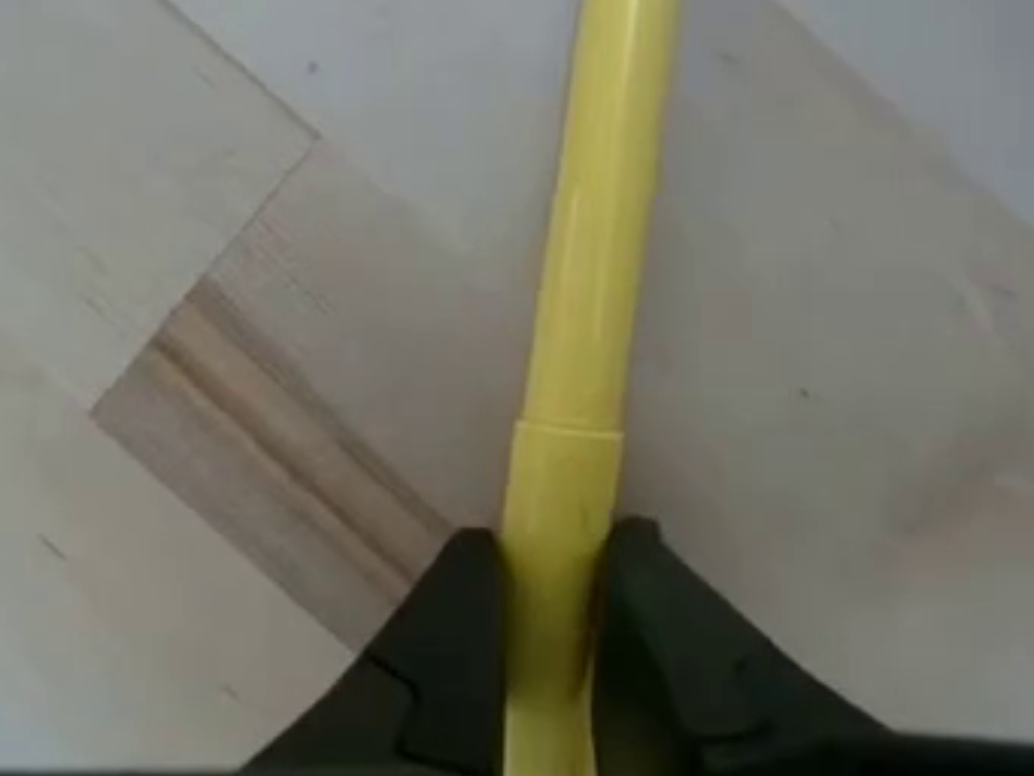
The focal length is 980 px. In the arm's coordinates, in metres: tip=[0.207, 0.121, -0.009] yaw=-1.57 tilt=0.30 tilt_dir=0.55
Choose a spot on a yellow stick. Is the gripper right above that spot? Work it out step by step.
Yellow stick: pixel (565, 474)
Spot straight below the gripper: (512, 558)
Offset right in the image: about 0.006 m
Offset up in the image: about 0.012 m
Image right, in the arm's axes = (cos(yaw), sin(yaw)) = (cos(-1.57), sin(-1.57)) = (0.001, -1.000)
Image up, in the arm's axes = (-sin(yaw), cos(yaw)) = (1.000, 0.001)
Move = offset right * image right + offset up * image up = 0.006 * (0.001, -1.000) + 0.012 * (1.000, 0.001) = (0.012, -0.006) m
New position = tip + move = (0.207, 0.121) + (0.012, -0.006) = (0.219, 0.115) m
Length of the move = sqrt(0.012^2 + (-0.006)^2) = 0.013 m
Lined up (within 0.02 m)? 0.013 < 0.02, so yes
